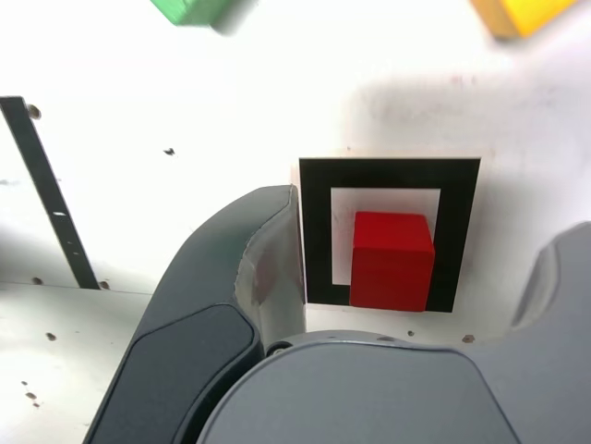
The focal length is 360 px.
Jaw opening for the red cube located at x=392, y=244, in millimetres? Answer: 39 millimetres
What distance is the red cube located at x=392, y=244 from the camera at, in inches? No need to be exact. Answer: 7 inches
